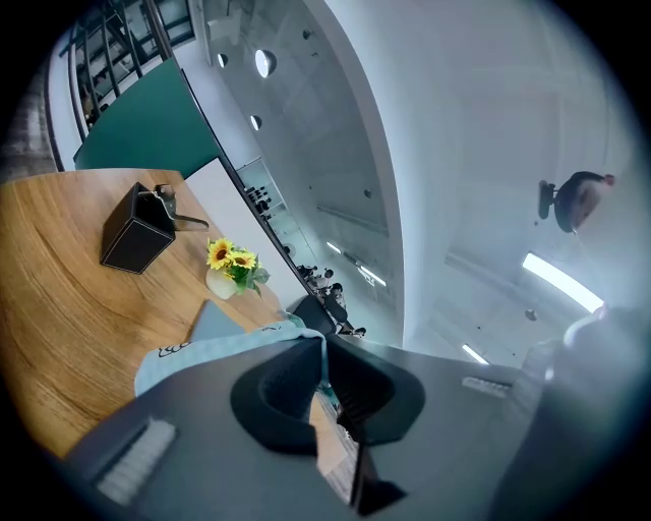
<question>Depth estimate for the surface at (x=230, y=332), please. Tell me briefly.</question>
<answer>Estimated at 35 cm.</answer>
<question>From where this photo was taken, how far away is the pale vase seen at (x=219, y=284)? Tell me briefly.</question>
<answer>It's 41 cm away.</answer>
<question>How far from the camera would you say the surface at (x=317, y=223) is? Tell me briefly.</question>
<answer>It's roughly 555 cm from the lens.</answer>
